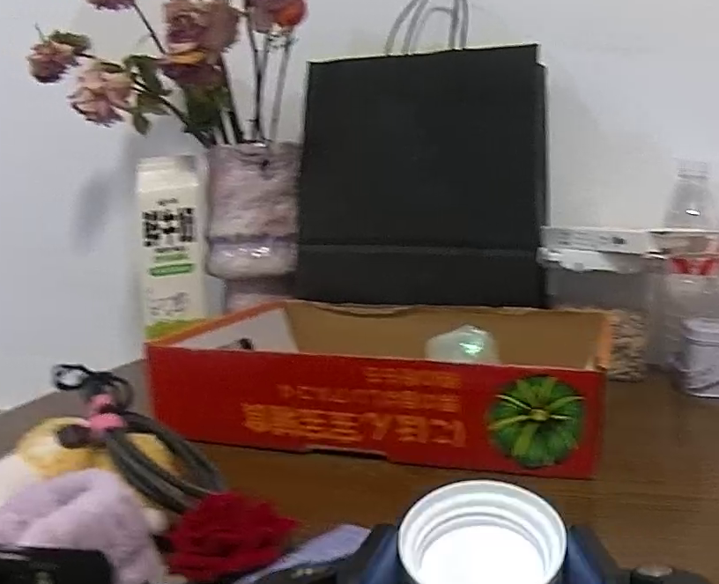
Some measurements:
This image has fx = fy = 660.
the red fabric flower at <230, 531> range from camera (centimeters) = 27
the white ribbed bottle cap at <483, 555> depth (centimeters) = 13
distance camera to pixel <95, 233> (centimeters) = 96
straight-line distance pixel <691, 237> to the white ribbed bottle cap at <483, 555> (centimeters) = 50
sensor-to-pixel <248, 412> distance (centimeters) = 44
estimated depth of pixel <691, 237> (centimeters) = 54
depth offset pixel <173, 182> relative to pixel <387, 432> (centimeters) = 30
